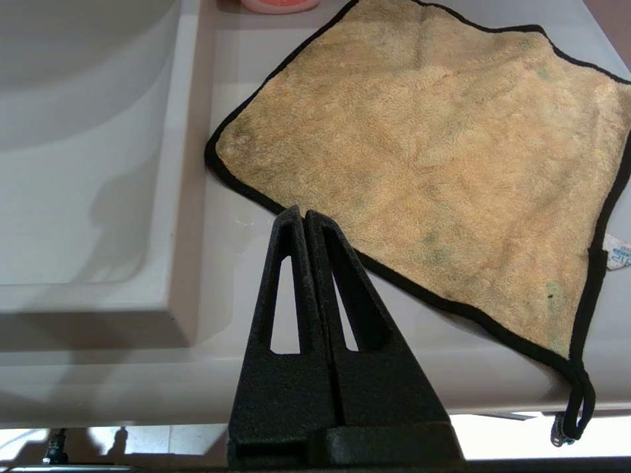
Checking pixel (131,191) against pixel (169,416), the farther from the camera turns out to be pixel (131,191).
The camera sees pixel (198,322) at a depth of 264mm.
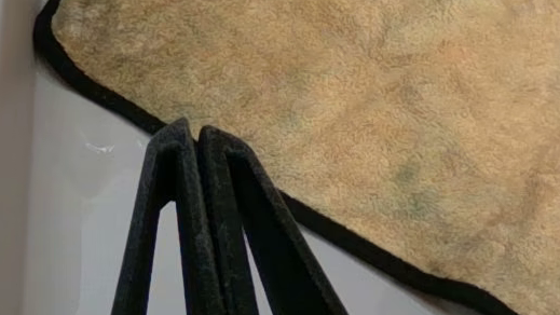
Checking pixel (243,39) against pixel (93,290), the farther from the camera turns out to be pixel (243,39).
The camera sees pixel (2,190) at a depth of 247mm.
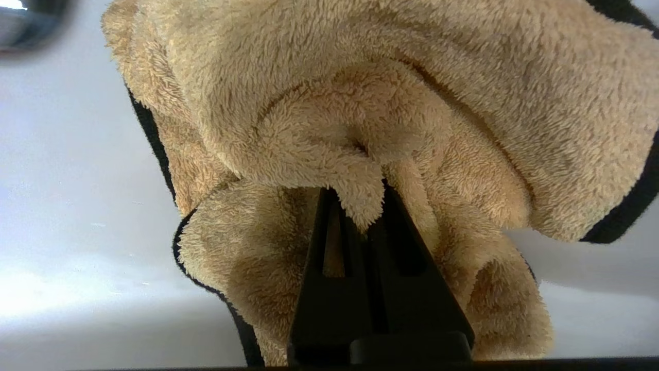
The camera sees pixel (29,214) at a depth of 154mm.
